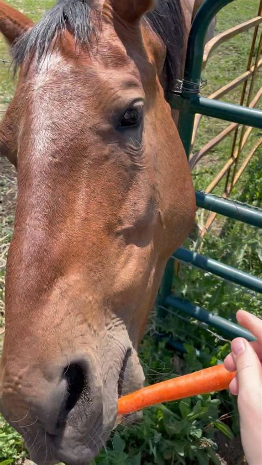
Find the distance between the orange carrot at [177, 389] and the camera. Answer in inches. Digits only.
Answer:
26.4
